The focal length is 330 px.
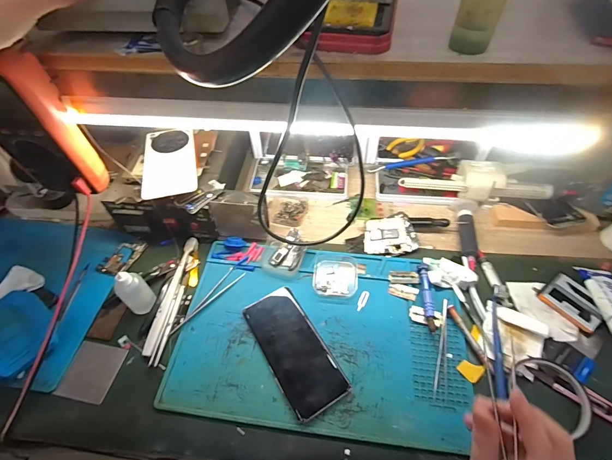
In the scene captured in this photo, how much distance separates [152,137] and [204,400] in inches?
16.10

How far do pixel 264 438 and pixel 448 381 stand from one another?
229 mm

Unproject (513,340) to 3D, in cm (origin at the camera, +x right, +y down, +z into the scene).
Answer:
(26.7, 14.2, 43.2)

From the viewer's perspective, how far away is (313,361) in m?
0.421

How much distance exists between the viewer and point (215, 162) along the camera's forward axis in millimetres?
543

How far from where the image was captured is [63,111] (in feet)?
1.225

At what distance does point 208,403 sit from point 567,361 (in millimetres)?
447

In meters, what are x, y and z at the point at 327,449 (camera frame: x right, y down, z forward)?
(0.023, 0.242, 0.370)

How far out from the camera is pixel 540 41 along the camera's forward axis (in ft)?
1.017

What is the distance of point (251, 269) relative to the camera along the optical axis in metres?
0.514

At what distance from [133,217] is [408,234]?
17.06 inches

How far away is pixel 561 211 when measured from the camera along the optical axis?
1.828ft

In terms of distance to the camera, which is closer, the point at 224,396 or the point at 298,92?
the point at 298,92

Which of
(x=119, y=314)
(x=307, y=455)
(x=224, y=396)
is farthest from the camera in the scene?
(x=119, y=314)

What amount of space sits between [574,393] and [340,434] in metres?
0.279

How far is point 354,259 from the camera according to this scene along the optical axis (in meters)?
0.515

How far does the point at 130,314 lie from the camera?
478 millimetres

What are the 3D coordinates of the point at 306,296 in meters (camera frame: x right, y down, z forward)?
(0.001, 0.096, 0.481)

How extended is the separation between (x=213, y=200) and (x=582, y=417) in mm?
526

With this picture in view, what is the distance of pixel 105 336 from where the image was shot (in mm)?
460

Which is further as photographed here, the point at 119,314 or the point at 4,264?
the point at 4,264

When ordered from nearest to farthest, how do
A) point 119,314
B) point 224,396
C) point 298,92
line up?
point 298,92 → point 224,396 → point 119,314

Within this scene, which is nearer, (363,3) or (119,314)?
(363,3)
